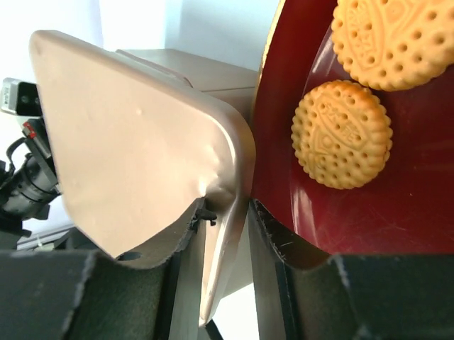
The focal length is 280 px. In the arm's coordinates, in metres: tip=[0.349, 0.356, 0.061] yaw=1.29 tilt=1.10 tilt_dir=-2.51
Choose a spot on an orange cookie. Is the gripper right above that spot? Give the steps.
Orange cookie: pixel (341, 131)
Going straight down, the gripper lands at: (266, 192)
Offset right in the image ~ 0.043 m
Offset up in the image ~ 0.043 m
Image right, in the arm's axes = (cos(yaw), sin(yaw)) = (cos(1.29), sin(1.29)) = (0.277, 0.961)
Image up, in the arm's axes = (-sin(yaw), cos(yaw)) = (-0.961, 0.277)
Move = offset right * image right + offset up * image up = 0.043 * (0.277, 0.961) + 0.043 * (-0.961, 0.277) = (-0.029, 0.053) m
Goal = tip + move = (0.349, 0.356) + (-0.029, 0.053) = (0.320, 0.409) m
Distance to move = sqrt((-0.029)**2 + 0.053**2) = 0.060 m
Lined up (within 0.02 m)? 0.060 >= 0.02, so no
